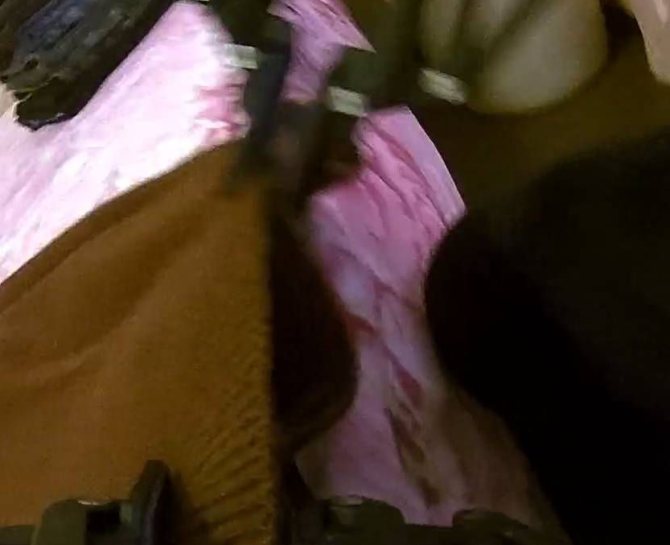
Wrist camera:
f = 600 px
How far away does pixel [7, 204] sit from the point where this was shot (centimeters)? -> Close to 59.5 centimeters.
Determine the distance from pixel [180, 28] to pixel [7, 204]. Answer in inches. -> It comes to 10.7 inches.
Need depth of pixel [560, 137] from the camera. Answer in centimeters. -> Pixel [560, 137] sits about 92.9 centimeters away.
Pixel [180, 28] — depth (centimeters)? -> Depth: 57.2 centimeters.
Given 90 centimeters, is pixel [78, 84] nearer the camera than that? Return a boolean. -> True
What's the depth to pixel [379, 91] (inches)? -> It's 6.5 inches away.
